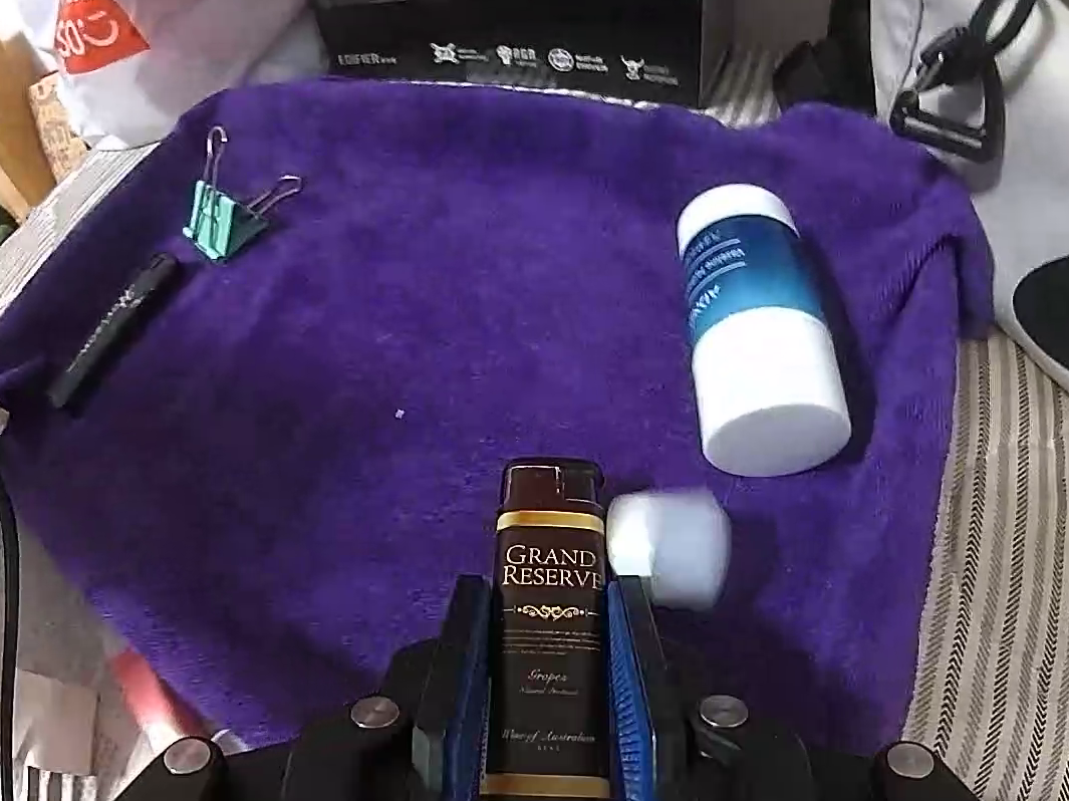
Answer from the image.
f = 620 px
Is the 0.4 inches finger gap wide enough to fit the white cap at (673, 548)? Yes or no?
no
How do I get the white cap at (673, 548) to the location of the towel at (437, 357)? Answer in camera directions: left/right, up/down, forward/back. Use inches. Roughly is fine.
2 inches left, then 2 inches up, then 2 inches forward
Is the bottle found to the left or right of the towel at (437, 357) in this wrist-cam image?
right
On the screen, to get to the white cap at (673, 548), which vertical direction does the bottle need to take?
down
